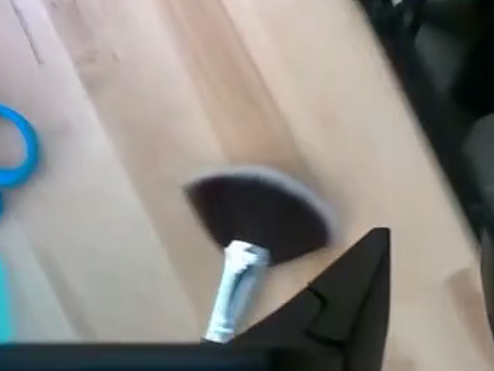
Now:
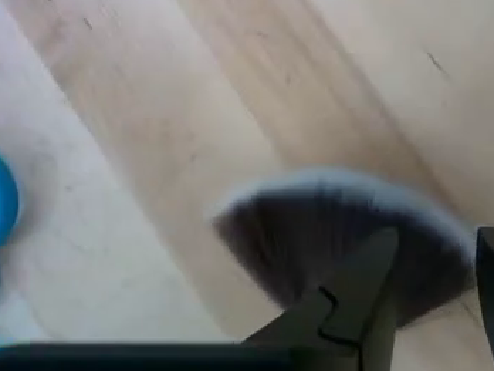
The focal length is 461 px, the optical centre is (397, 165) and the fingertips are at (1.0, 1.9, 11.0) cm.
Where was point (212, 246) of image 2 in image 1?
[178, 203]
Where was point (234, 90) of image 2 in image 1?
[205, 112]
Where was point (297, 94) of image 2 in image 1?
[242, 121]
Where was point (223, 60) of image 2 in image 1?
[200, 93]
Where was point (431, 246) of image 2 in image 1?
[311, 217]
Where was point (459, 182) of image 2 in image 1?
[327, 183]
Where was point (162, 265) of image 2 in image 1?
[136, 212]
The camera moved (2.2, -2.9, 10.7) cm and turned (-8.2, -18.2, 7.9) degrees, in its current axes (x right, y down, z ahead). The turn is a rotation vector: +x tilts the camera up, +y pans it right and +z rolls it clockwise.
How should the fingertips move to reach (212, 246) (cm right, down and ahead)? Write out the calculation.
In image 1: (178, 203)
Lens distortion: small
With the camera's turn undone = (178, 203) rotated by (8.2, 18.2, -7.9) degrees = (341, 154)
Disparity in x = 341 - 212 = 129 px
Pixels from centre = 341 - 397 = -56 px
Depth = (focal length · move right - pixels from centre · move ahead) / disparity = (461 · 2.2 - (-56) · 10.7) / 129 = (1014.2 - (-599.2)) / 129 = 1613.4 / 129 = 12.5 cm
Right of the camera = (x - centre x) · depth / focal length = (212 - 397) · 12.5 / 461 = -5.0 cm
Down from the camera = (y - centre y) · depth / focal length = (246 - 165) · 12.5 / 461 = 2.2 cm
Offset = (right, down, depth) - fingertips = (-5.0, 2.2, 12.5) - (1.0, 1.9, 11.0) = (-6.0, 0.3, 1.5) cm
Between the fingers? no
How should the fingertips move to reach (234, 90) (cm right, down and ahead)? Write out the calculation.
In image 1: (205, 112)
Lens distortion: small
With the camera's turn undone = (205, 112) rotated by (8.2, 18.2, -7.9) degrees = (349, 66)
Disparity in x = 349 - 234 = 115 px
Pixels from centre = 349 - 397 = -48 px
Depth = (focal length · move right - pixels from centre · move ahead) / disparity = (461 · 2.2 - (-48) · 10.7) / 115 = (1014.2 - (-513.6)) / 115 = 1527.8 / 115 = 13.3 cm
Right of the camera = (x - centre x) · depth / focal length = (234 - 397) · 13.3 / 461 = -4.7 cm
Down from the camera = (y - centre y) · depth / focal length = (90 - 165) · 13.3 / 461 = -2.2 cm
Offset = (right, down, depth) - fingertips = (-4.7, -2.2, 13.3) - (1.0, 1.9, 11.0) = (-5.7, -4.1, 2.3) cm
Between the fingers? no
